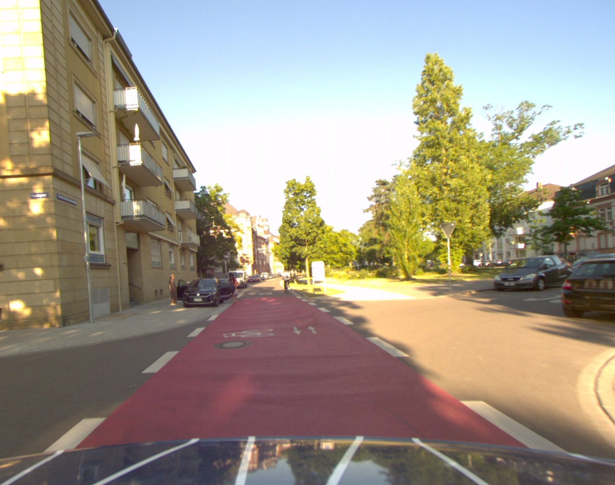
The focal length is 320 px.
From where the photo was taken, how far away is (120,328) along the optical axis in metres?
10.1

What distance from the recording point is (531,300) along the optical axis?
504 inches

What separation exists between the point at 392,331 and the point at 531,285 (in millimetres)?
11231

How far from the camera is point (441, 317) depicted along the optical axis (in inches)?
376

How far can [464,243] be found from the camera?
111 feet

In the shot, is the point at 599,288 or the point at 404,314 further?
the point at 404,314

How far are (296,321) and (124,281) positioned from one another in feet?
35.0

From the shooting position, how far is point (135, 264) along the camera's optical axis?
17703mm

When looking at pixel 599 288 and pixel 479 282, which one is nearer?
pixel 599 288

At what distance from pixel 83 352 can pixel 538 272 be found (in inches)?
726

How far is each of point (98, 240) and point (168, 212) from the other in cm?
1218

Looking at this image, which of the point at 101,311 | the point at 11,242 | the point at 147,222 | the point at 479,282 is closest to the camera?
the point at 11,242

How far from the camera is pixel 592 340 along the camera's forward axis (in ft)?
22.8

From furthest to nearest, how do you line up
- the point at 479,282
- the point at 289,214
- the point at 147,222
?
the point at 289,214 → the point at 479,282 → the point at 147,222

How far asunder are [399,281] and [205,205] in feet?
76.5

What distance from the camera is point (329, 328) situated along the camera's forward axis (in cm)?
829

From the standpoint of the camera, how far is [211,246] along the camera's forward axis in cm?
3762

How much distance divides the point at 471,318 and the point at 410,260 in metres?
18.0

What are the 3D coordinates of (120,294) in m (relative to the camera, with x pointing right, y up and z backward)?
(-9.35, -2.55, -14.41)

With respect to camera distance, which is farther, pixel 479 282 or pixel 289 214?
pixel 289 214

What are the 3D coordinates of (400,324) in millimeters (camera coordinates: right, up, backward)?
(2345, -2161, -8675)

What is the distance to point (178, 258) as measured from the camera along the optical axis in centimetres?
2679

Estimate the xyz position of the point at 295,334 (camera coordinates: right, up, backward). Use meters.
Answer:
(-0.33, -2.26, -7.66)
